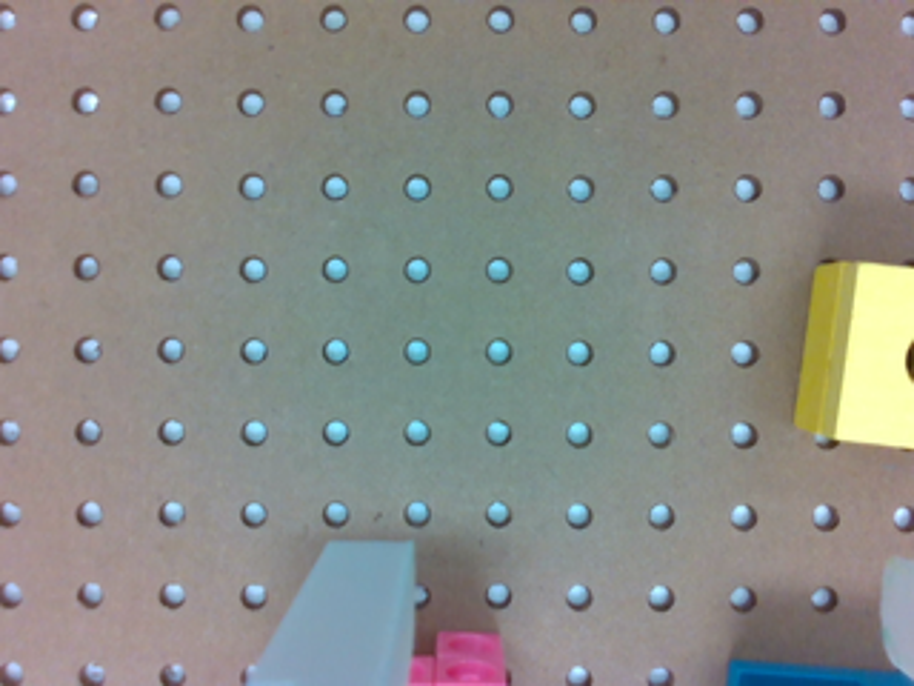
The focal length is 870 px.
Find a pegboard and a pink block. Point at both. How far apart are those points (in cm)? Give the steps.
Pegboard: at (352, 264), depth: about 27.0 cm
Pink block: at (472, 658), depth: about 25.3 cm
Offset in the image plane: about 12.1 cm
Depth offset = 27.0 - 25.3 = 1.7 cm
Distance = sqrt(offset in the image plane^2 + depth offset^2) = sqrt(12.1^2 + 1.7^2) = 12.2 cm
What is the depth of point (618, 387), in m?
0.271
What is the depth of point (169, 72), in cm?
26.9
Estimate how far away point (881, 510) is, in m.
0.273
